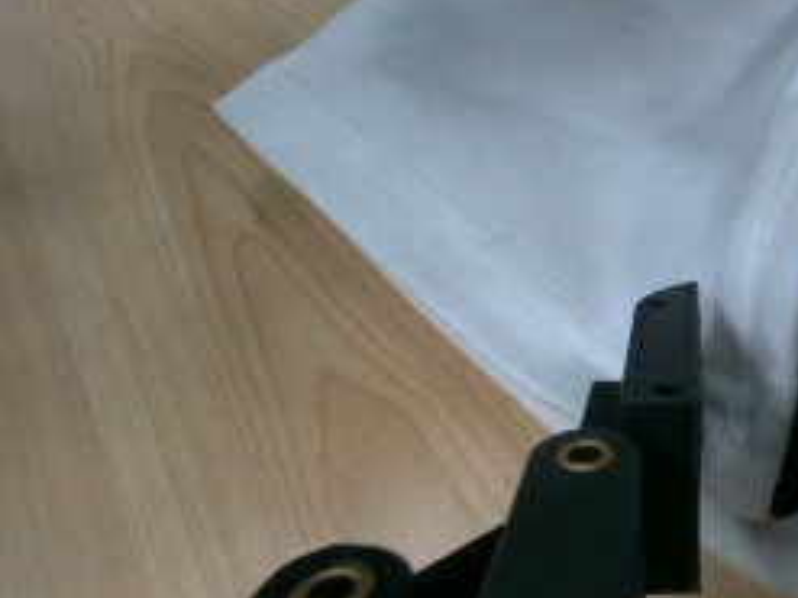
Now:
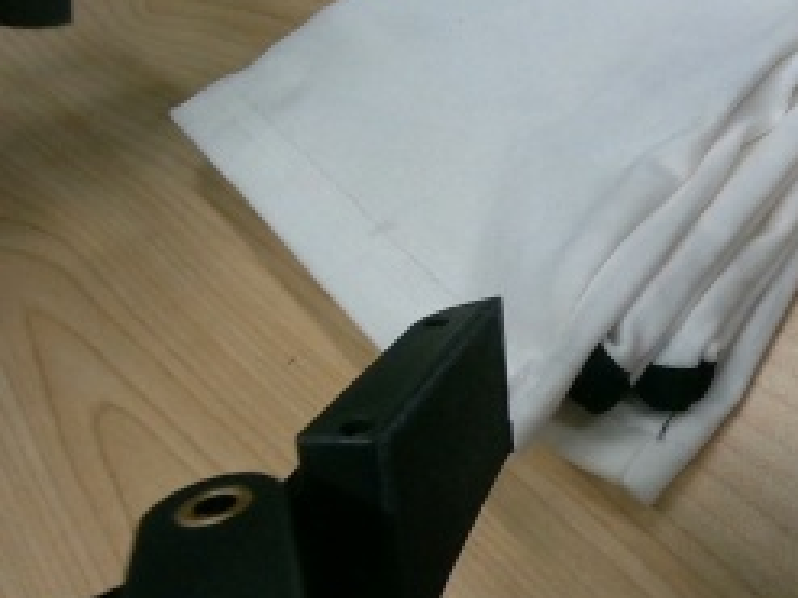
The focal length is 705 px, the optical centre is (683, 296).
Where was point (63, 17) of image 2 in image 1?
moved
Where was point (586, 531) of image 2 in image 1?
hidden
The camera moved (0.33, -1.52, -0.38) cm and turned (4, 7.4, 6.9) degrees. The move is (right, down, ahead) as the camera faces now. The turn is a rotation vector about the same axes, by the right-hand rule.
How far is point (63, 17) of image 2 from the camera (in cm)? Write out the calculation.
Same point in image 1: it moved, so can't triangulate
Estimated depth ~ 16.3 cm
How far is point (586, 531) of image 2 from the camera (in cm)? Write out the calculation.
Same point in image 1: hidden, so can't triangulate
Estimated depth ~ 13.5 cm
